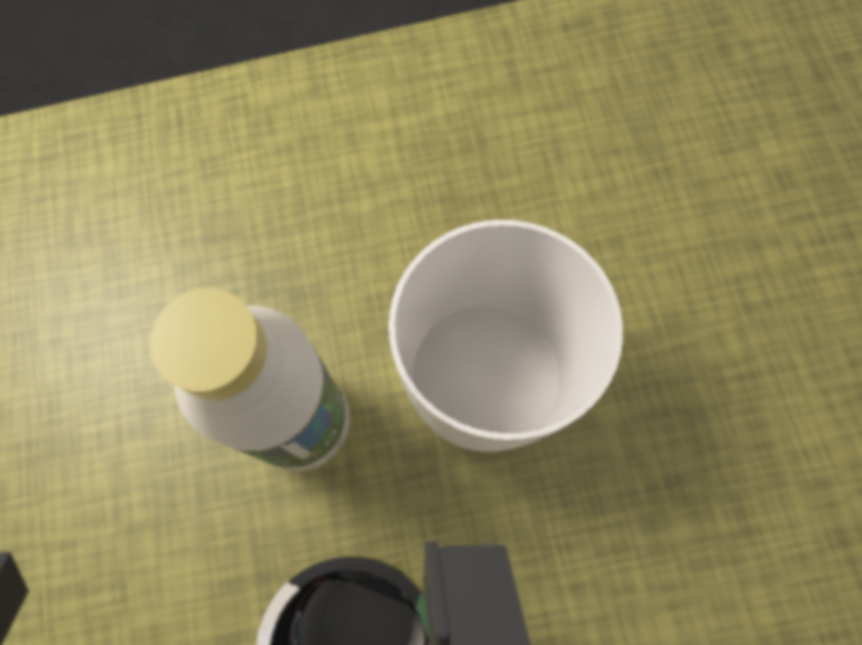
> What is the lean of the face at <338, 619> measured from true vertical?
Roughly 90 deg
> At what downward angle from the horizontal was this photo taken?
Roughly 72 deg
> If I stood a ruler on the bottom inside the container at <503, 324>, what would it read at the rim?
Roughly 7.7 centimeters
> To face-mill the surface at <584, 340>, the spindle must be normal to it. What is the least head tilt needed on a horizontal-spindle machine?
Roughly 4 deg
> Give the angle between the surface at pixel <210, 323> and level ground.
Roughly 0 deg
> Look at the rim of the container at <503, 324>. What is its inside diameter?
Roughly 7.9 centimeters
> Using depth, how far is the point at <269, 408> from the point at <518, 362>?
Roughly 14.6 centimeters
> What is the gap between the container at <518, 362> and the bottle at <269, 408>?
Roughly 2.6 centimeters
